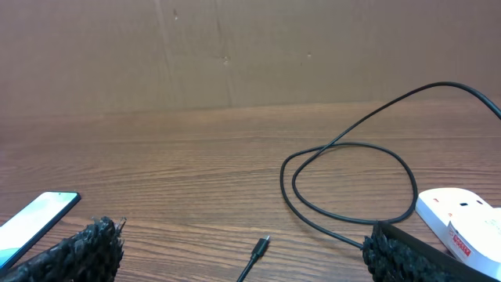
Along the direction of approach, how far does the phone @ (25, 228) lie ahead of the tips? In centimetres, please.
19.4
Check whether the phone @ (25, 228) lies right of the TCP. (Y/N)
N.
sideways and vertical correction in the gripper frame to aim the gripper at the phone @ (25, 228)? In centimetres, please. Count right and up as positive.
-31.2, -18.7
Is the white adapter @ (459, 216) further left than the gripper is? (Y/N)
N.
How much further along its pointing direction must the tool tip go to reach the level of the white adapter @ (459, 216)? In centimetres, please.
12.7
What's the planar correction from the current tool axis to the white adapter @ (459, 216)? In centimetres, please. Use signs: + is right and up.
21.2, -10.3
